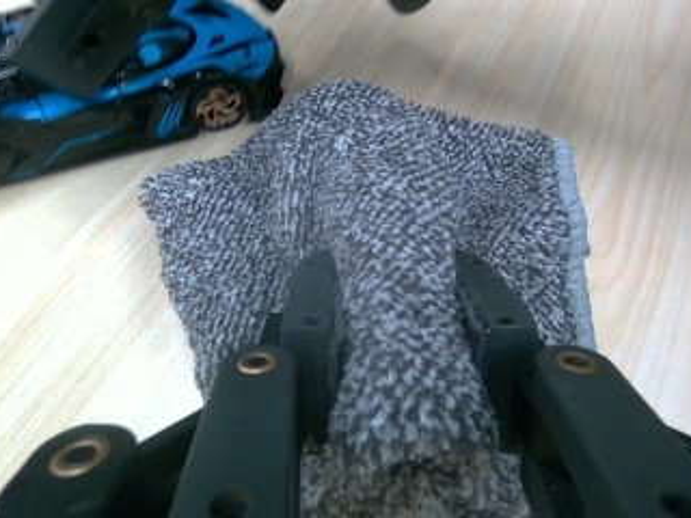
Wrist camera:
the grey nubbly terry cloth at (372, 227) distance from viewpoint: 7.9 centimetres
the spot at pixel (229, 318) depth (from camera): 9.6 centimetres
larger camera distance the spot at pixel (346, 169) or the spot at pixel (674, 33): The spot at pixel (674, 33)
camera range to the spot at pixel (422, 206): 8.4 centimetres
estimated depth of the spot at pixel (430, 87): 20.8 centimetres
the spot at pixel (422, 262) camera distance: 7.5 centimetres
